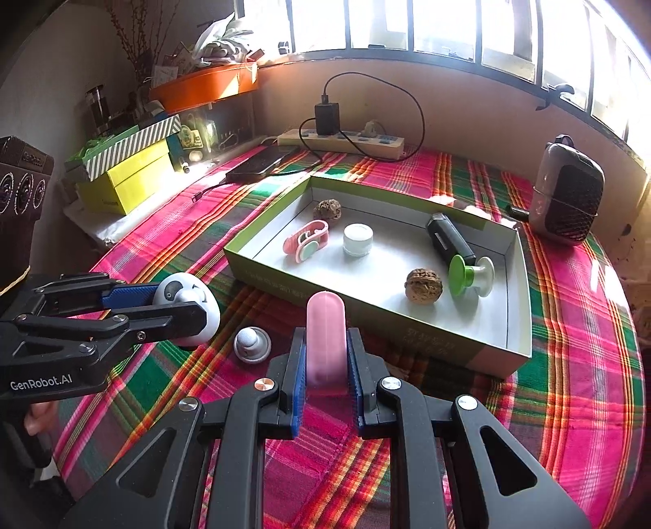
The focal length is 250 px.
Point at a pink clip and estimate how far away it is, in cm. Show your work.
Position in the image: (310, 237)
Endpoints: (288, 254), (328, 226)
Apparent size = √((328 − 288)² + (254 − 226)²) = 49 px
Real size ≈ 4.5 cm
Distance = focal length × real size ÷ apparent size = 250 × 4.5 ÷ 49 = 23.0 cm
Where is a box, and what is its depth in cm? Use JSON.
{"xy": [432, 331], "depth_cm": 13.7}
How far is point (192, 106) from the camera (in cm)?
38.6
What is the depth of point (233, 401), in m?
0.068
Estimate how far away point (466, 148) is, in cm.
42.0
